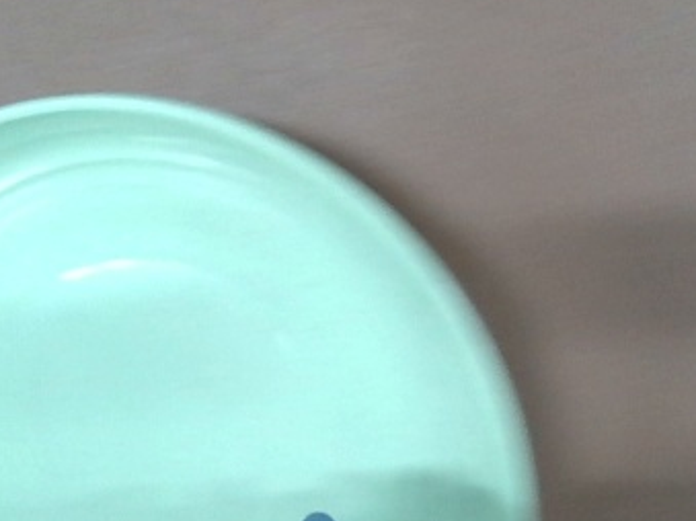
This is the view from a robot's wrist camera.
What's the depth of the spot at [610, 341] in this frame (mm)? Use a full sentence. The photo places the spot at [610, 341] at a depth of 192 mm.
What distance separates the spot at [253, 150] from the camera (mm)? Tell me briefly. The depth at the spot at [253, 150] is 177 mm.
From the camera, how far is the spot at [341, 442] (mm)? Use a full sentence. Relative to the camera, the spot at [341, 442] sits at a depth of 202 mm.
distance from camera to the spot at [551, 439] (mm)? Use a full sentence. The distance between the camera and the spot at [551, 439] comes out to 197 mm.
